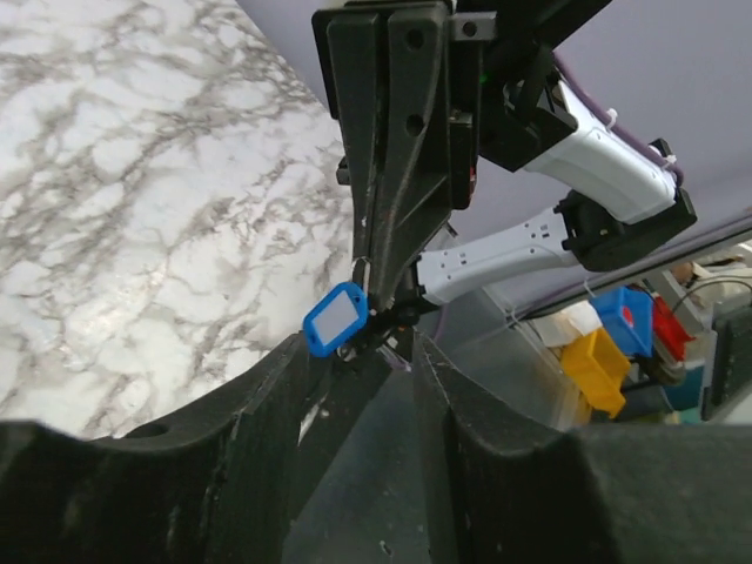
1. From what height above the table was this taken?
The camera is at 56.1 centimetres.
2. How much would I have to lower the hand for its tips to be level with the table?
I'd estimate 44.3 centimetres.
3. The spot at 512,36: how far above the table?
Its height is 47.1 centimetres.
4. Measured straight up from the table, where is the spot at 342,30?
It's 45.2 centimetres up.
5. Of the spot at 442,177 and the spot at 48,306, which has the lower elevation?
It's the spot at 48,306.
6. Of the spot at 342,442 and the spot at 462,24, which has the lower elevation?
The spot at 342,442 is lower.
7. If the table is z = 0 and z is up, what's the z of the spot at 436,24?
Its height is 48.1 centimetres.
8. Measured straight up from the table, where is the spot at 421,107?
It's 45.9 centimetres up.
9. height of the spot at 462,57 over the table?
Its height is 46.9 centimetres.
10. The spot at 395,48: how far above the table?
It's 46.4 centimetres up.
